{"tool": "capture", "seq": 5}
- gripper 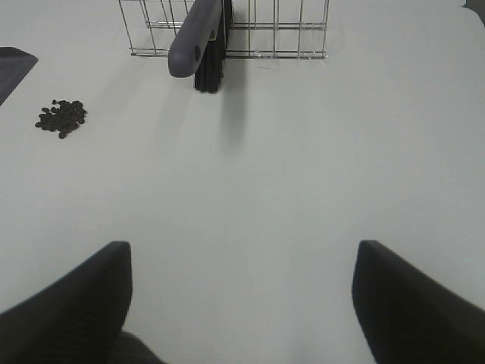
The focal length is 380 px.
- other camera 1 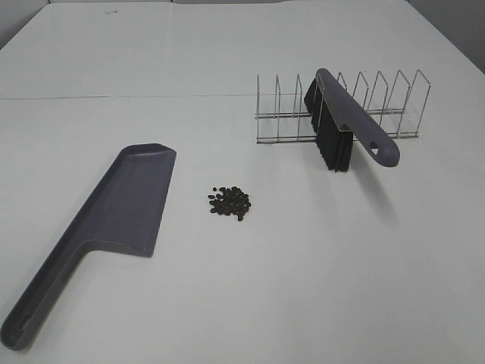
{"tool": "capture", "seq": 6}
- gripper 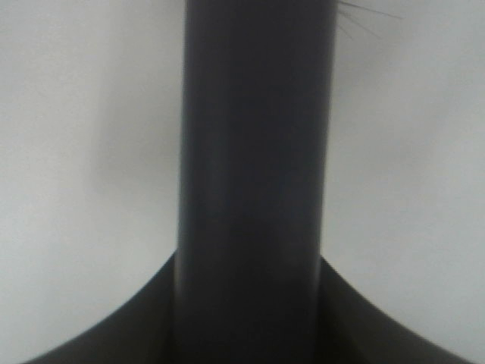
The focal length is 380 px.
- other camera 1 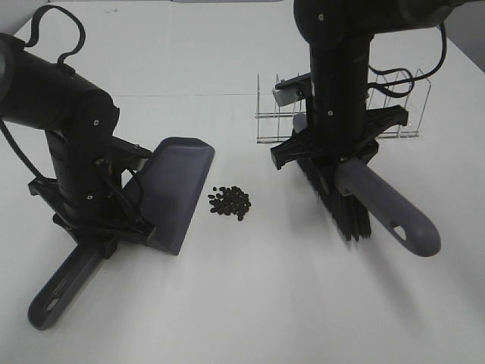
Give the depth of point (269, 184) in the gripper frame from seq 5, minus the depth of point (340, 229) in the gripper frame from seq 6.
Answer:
20.9 cm
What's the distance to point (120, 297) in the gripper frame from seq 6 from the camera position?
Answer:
20.7 cm
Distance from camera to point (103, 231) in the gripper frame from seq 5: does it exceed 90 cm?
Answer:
nope
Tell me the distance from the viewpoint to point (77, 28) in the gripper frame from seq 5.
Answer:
64.1 cm
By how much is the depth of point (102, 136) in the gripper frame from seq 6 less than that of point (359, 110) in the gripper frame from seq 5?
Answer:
32.0 cm
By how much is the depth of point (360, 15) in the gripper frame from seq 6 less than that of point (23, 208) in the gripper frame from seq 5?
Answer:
24.4 cm
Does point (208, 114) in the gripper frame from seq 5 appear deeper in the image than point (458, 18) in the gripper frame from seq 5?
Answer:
nope
